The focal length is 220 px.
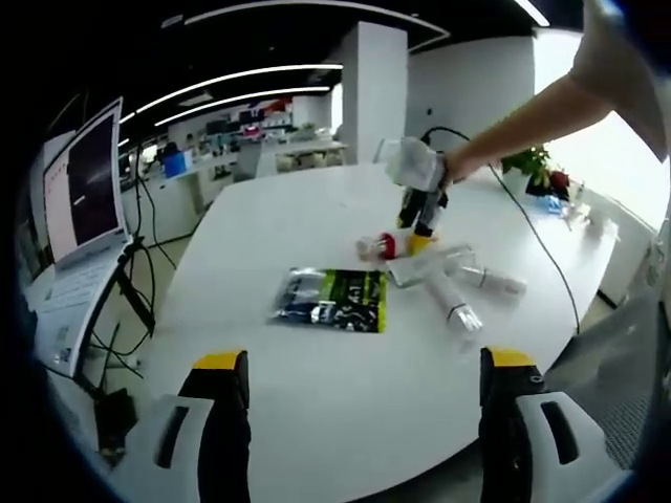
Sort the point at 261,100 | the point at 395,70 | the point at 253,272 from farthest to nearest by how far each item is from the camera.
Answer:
the point at 261,100 → the point at 395,70 → the point at 253,272

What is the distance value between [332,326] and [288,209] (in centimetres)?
43.1

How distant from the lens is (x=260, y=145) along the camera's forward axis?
1682 millimetres

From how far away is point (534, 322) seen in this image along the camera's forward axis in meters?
0.250

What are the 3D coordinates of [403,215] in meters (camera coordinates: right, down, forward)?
(0.087, -0.080, 0.412)

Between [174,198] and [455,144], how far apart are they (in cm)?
355.2

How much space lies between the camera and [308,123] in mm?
4550

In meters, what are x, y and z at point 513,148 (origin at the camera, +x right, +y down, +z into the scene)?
(0.230, -0.161, 0.238)

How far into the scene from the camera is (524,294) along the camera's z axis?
0.301 m

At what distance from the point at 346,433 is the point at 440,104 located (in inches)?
136.58

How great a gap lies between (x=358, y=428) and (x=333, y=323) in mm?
137

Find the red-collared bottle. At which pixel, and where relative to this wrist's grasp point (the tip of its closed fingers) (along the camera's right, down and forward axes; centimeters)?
(379, 245), offset (4.0, -7.1, 26.0)

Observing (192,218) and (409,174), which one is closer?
(409,174)

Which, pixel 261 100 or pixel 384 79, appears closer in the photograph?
pixel 384 79

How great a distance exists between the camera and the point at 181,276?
13.51 inches

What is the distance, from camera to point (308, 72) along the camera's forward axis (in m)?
3.967

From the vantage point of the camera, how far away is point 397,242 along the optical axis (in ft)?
1.293

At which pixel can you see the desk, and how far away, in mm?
(272, 211), 593 mm

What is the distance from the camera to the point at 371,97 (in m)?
2.225
